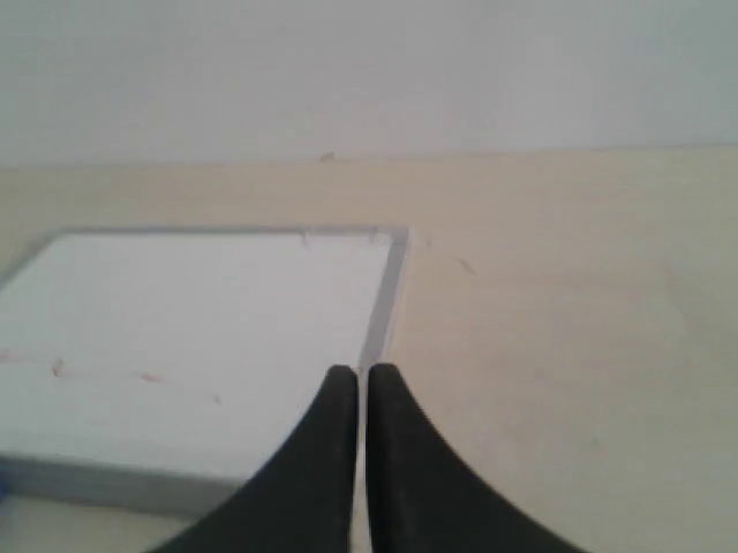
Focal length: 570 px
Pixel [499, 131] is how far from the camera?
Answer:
Approx. 67.7 cm.
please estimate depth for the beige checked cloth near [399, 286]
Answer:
I don't see the beige checked cloth anywhere in the frame.
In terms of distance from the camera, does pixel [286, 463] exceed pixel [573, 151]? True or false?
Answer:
False.
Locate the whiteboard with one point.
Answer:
[197, 324]
